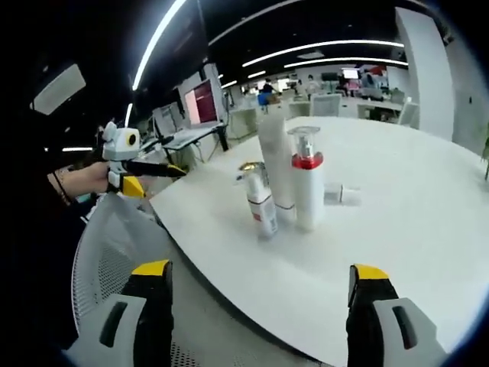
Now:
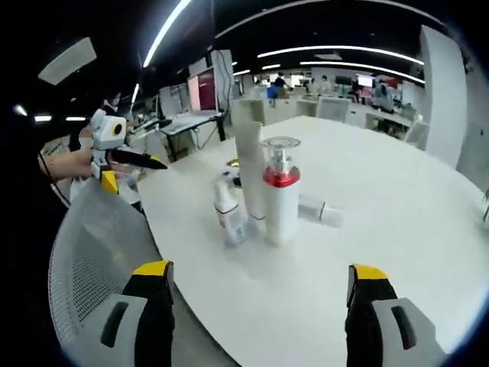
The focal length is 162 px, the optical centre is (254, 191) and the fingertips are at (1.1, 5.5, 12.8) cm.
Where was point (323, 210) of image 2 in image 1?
[342, 192]
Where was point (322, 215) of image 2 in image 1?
[342, 198]
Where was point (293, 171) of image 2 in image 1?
[317, 156]
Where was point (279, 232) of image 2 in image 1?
[310, 216]
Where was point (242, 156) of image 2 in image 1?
[267, 149]
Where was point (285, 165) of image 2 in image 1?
[310, 150]
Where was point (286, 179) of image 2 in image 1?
[313, 161]
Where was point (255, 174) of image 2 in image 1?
[281, 165]
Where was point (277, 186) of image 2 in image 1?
[307, 169]
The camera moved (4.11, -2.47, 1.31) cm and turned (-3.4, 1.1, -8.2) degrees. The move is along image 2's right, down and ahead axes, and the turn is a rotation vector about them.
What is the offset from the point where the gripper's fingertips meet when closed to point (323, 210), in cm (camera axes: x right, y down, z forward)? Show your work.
Match in image 1: (342, 192)
Lens distortion: too large to triangulate
Depth ~ 27.2 cm
Right of the camera ~ 12.4 cm
Down from the camera ~ 3.5 cm
Offset = (right, down, depth) - fingertips = (12.4, 3.5, 27.2) - (1.1, 5.5, 12.8) = (11.3, -2.0, 14.4) cm
Would closing now pinch that exact spot? no
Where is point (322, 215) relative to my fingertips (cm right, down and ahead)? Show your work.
Match in image 1: (342, 198)
Lens distortion: too large to triangulate
Depth ~ 27.9 cm
Right of the camera ~ 12.5 cm
Down from the camera ~ 4.6 cm
Offset = (right, down, depth) - fingertips = (12.5, 4.6, 27.9) - (1.1, 5.5, 12.8) = (11.4, -0.9, 15.1) cm
Would closing now pinch that exact spot? no
